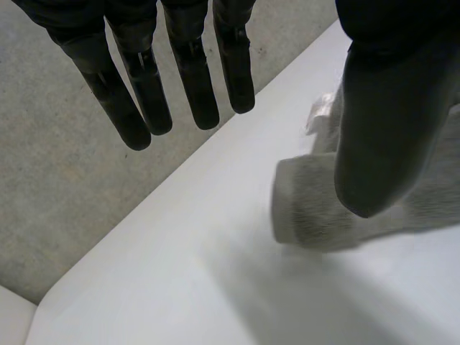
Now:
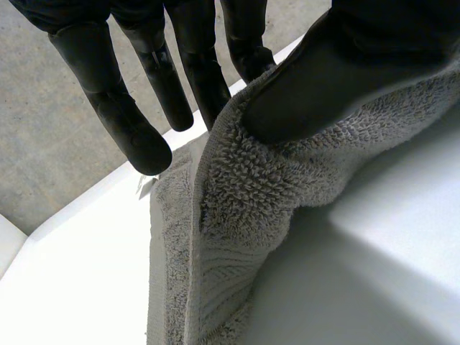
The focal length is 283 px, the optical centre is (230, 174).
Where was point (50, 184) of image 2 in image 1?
[54, 247]
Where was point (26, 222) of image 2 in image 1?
[33, 290]
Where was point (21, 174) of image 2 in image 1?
[22, 242]
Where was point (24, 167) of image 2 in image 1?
[25, 234]
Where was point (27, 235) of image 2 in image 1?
[36, 304]
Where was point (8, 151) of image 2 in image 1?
[5, 221]
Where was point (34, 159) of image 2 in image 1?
[35, 224]
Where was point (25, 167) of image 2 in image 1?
[26, 234]
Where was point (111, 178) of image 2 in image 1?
[118, 235]
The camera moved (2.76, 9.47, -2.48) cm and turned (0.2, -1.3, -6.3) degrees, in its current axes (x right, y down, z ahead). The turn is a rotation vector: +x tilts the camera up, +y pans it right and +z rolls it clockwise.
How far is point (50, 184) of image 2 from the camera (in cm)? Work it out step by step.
Same point in image 1: (54, 247)
Lens distortion: small
With the camera's turn undone = (54, 247) rotated by (-0.2, 1.3, 6.3) degrees = (56, 228)
Disparity in y = 228 - 184 = 44 px
Pixels from centre = 228 - 174 = 54 px
Depth = (focal length * move down - pixels from centre * move ahead) / disparity = (283 * 9.47 - 54 * (-2.48)) / 44 = (2680.01 - (-133.92)) / 44 = 2813.93 / 44 = 64.0 cm
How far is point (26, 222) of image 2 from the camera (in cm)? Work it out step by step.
Same point in image 1: (33, 290)
Lens distortion: small
With the camera's turn undone = (33, 290) rotated by (-0.2, 1.3, 6.3) degrees = (31, 268)
Disparity in y = 268 - 222 = 46 px
Pixels from centre = 268 - 174 = 94 px
Depth = (focal length * move down - pixels from centre * move ahead) / disparity = (283 * 9.47 - 94 * (-2.48)) / 46 = (2680.01 - (-233.12)) / 46 = 2913.13 / 46 = 63.3 cm
